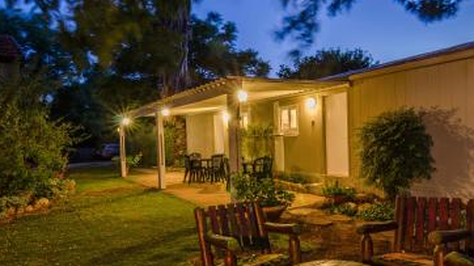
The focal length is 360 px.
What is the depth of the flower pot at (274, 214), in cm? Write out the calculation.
Edges: (261, 208), (286, 207)
Actual span ≈ 37.3 cm
Span in pixels = √((286 − 261)² + (208 − 207)²) = 25 px
Depth = focal length × actual span ÷ span in pixels = 360 × 37.3 ÷ 25 = 537.1 cm
